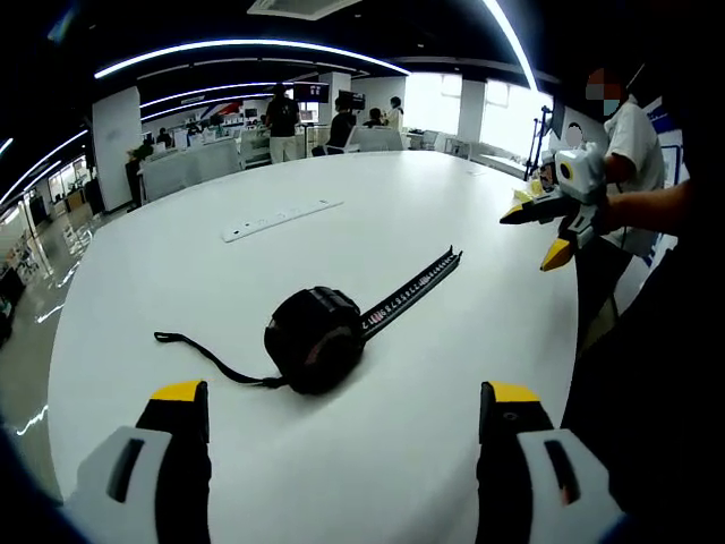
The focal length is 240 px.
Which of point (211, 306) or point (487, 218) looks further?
point (487, 218)

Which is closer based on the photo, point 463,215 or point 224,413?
point 224,413

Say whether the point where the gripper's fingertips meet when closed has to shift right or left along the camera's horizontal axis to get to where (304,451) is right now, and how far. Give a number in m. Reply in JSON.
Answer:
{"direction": "left", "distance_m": 0.045}

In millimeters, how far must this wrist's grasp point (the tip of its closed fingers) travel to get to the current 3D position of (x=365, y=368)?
115

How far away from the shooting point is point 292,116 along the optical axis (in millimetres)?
2487

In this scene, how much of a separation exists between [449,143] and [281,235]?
5795 mm

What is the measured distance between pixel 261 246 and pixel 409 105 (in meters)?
6.88

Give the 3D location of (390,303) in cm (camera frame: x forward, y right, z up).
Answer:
(28.9, 4.3, -3.5)

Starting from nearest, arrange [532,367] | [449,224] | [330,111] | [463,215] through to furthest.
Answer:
[532,367]
[449,224]
[463,215]
[330,111]

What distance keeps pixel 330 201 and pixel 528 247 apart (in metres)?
0.51

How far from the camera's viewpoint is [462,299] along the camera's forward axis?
1.019 ft

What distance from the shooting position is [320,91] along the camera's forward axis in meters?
2.93

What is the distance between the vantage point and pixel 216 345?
9.00 inches

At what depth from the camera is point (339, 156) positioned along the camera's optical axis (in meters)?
1.15

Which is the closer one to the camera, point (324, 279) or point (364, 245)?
point (324, 279)

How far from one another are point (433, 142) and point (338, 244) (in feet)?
19.09

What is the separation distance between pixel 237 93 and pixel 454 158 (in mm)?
6076

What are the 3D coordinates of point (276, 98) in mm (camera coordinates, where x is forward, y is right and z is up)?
(2296, -983, 2222)

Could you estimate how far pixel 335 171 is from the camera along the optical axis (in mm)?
847

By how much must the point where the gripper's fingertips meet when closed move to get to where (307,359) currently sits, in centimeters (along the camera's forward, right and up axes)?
(5.7, -4.0, -0.6)

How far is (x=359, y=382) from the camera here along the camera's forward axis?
0.696 ft

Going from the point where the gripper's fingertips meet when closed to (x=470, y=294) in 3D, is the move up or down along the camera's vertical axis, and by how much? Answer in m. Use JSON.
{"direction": "up", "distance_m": 0.030}

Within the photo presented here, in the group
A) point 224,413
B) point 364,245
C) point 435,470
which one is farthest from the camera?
point 364,245

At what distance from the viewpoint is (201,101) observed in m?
3.83

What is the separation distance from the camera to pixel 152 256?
359mm

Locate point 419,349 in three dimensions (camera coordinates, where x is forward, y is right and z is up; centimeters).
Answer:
(24.4, 7.0, -8.1)

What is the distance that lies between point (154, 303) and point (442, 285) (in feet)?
1.43
